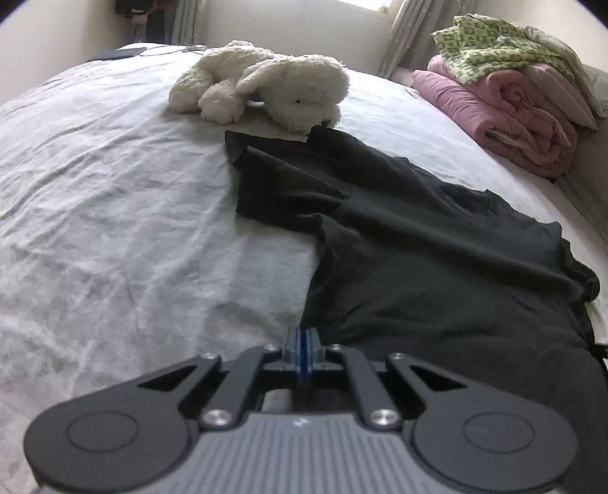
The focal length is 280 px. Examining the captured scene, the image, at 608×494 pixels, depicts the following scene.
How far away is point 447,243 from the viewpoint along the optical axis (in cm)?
25.3

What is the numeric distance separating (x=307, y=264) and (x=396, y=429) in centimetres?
15.3

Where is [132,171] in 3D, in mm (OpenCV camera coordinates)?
(-166, -95, 234)

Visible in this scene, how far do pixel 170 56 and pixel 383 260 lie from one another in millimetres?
1101

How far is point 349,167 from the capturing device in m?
0.293

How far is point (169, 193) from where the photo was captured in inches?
8.76

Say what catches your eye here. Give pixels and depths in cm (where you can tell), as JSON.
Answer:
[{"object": "shirt", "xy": [437, 258], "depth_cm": 23.5}, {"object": "quilt", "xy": [505, 114], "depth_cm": 62.0}, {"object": "white plush dog", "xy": [274, 84], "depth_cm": 31.5}, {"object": "green patterned cloth", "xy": [494, 46]}]

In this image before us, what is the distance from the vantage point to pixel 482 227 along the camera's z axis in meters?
0.298

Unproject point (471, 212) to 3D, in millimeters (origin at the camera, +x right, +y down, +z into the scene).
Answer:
(225, -72, 321)

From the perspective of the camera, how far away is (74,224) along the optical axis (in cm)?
17.5

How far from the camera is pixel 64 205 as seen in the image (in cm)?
18.5

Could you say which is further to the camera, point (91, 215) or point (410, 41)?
point (410, 41)

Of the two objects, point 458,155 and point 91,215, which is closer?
point 91,215

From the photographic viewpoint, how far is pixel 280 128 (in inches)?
14.32

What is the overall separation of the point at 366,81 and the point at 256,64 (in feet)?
2.590

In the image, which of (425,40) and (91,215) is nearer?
(91,215)

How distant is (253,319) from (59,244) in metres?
0.163

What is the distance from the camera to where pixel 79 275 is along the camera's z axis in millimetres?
149
